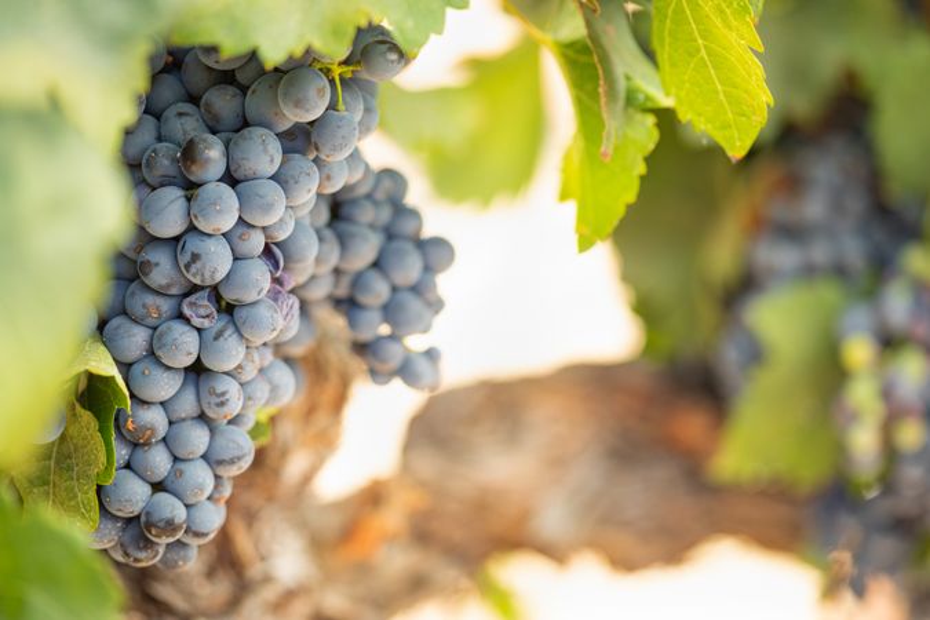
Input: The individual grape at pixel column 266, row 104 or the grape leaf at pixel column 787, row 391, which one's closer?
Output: The individual grape
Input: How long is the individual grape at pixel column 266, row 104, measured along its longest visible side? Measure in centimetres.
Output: 1.5 cm
